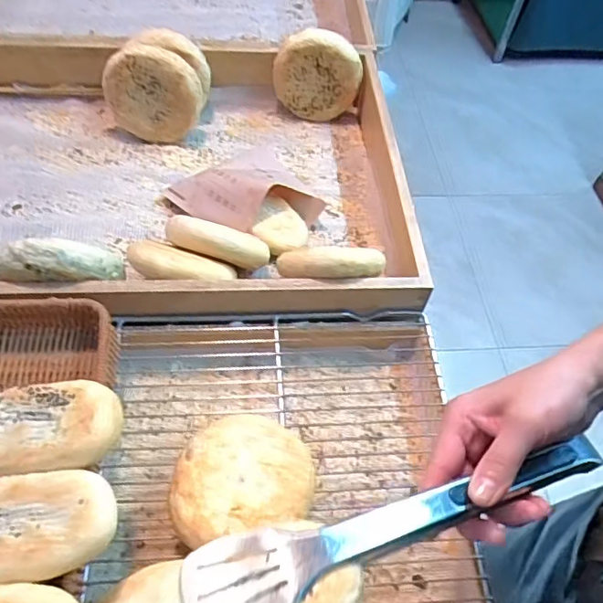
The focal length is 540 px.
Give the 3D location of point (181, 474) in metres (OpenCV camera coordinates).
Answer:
(-0.092, 0.133, 0.417)

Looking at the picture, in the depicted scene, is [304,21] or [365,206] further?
[304,21]

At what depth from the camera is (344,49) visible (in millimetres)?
726

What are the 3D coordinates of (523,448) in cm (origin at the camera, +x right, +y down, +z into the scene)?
(13.1, 8.7, 32.1)

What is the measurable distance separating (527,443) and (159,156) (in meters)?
0.595

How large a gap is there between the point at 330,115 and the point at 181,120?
0.699 ft

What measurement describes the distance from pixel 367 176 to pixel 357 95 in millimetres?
134

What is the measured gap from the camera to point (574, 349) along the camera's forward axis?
0.354 meters

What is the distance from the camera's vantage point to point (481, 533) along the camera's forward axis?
329 mm

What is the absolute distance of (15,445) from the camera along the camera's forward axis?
38.2cm

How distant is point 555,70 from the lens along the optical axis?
2431 millimetres

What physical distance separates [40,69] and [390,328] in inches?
24.64

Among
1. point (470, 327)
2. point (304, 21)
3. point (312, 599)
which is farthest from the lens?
point (470, 327)

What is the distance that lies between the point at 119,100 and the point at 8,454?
0.498 metres

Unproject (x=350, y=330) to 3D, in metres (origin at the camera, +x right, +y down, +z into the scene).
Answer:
(0.049, 0.029, 0.540)

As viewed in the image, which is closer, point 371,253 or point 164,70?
point 371,253

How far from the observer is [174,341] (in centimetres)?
52.2

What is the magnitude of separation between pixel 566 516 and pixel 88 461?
42.8 cm

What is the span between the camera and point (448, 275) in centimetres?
165.7

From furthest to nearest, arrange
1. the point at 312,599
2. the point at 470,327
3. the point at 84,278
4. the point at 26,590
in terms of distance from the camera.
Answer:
the point at 470,327 > the point at 84,278 > the point at 26,590 > the point at 312,599

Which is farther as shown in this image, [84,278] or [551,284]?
[551,284]

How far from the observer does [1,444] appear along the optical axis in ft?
1.266

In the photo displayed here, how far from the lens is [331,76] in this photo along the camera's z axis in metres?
0.751
